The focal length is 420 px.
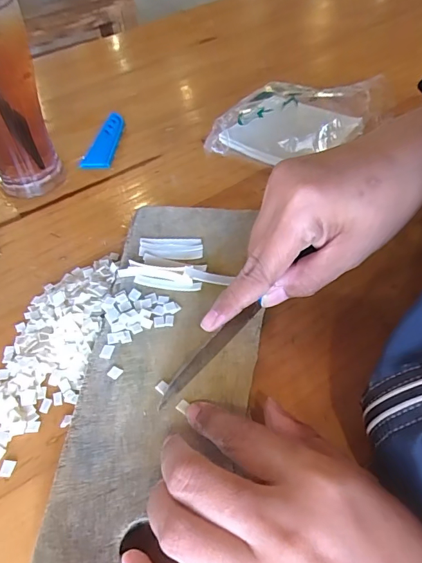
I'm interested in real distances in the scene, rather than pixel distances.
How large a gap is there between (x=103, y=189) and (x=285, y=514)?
0.300 m

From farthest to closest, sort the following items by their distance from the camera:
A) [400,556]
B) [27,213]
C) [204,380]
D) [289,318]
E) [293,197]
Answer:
[27,213]
[289,318]
[204,380]
[293,197]
[400,556]

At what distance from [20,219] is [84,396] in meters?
0.184

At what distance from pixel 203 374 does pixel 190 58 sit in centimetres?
42.4

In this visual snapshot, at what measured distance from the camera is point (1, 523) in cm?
20.4

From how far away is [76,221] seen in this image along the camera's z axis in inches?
13.59

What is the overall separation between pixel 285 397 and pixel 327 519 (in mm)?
98

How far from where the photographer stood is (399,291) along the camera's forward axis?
0.290 meters

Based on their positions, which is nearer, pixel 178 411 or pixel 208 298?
pixel 178 411

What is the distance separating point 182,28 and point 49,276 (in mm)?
450

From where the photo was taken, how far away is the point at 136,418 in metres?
0.223

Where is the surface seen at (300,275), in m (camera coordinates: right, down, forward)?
(0.050, -0.003, 0.235)

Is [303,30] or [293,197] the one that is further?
[303,30]

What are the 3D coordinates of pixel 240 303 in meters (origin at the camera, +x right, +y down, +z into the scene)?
(0.016, 0.012, 0.230)

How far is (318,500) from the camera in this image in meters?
0.148

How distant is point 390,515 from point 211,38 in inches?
22.41

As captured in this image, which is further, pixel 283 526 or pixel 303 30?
pixel 303 30

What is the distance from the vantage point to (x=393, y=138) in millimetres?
237

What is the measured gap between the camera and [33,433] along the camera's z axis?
0.765ft

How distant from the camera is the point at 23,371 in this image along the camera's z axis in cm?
24.8

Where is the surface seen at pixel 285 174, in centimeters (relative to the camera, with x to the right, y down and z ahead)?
(3.9, -5.5, 22.5)

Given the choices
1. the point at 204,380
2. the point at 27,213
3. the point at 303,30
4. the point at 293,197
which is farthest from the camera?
the point at 303,30

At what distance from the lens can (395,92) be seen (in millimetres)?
447
